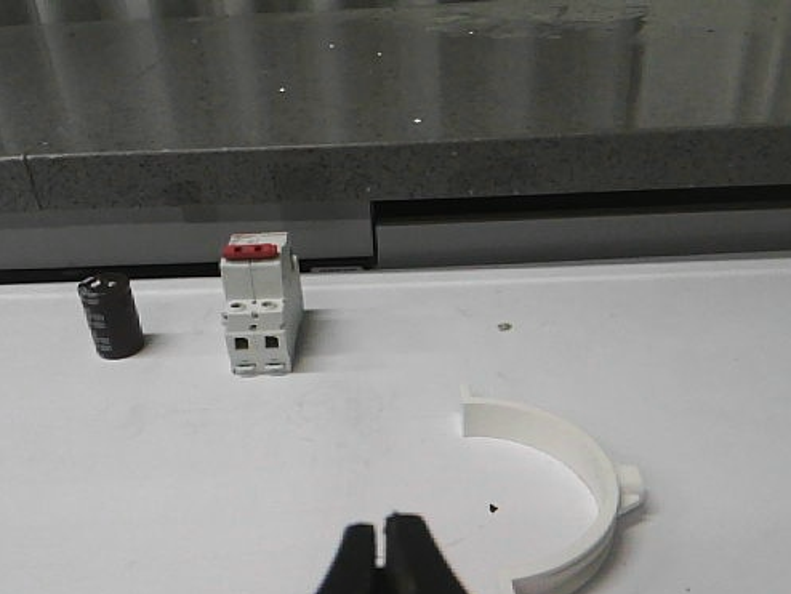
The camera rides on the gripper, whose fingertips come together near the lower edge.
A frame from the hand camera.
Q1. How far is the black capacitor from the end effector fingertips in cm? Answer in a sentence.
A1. From the end effector fingertips to the black capacitor it is 39.5 centimetres.

